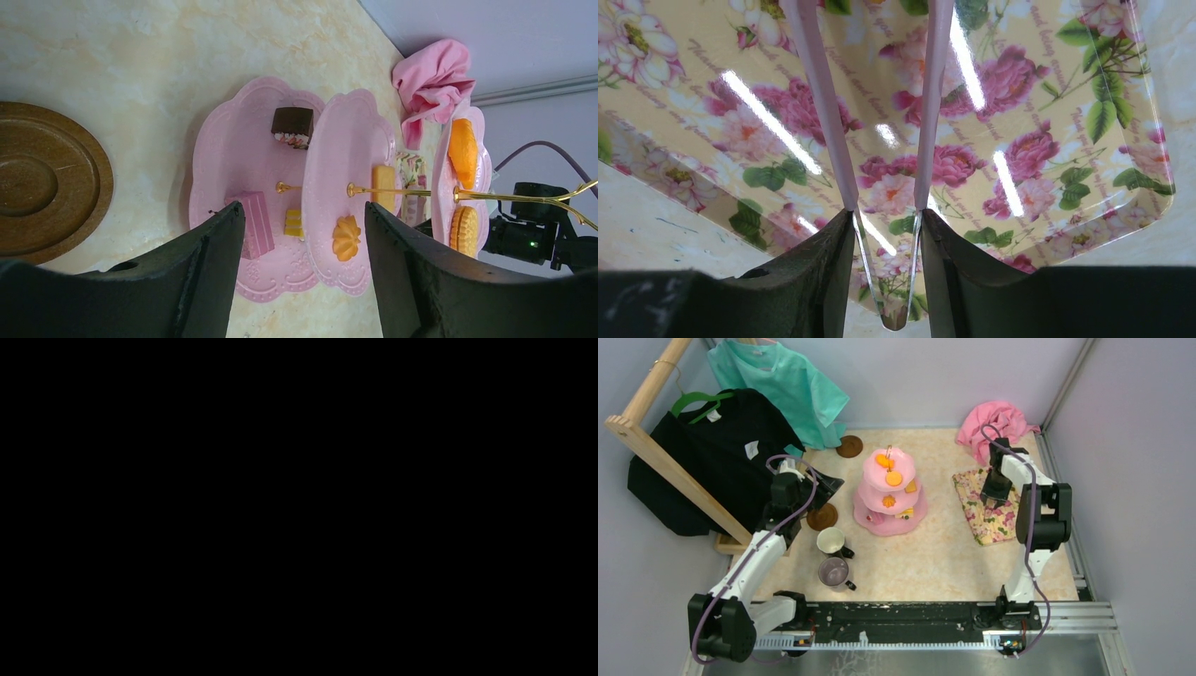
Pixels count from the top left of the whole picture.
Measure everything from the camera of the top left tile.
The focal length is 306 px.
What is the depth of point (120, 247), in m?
0.25
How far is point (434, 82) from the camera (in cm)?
67.5
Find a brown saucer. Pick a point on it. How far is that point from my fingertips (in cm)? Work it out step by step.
Where the fingertips would meet: pixel (303, 208), depth ≈ 14.9 cm
Brown saucer: pixel (42, 186), depth ≈ 20.9 cm
Forward = object depth − fingertip depth = 20.9 − 14.9 = 6.0 cm
Right of the fingertips ≈ -18.2 cm
Down from the fingertips ≈ -0.7 cm
Total distance = √(forward² + right² + down²) = √(6.0² + (-18.2)² + (-0.7)²) = 19.2 cm
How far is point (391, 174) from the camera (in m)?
0.37
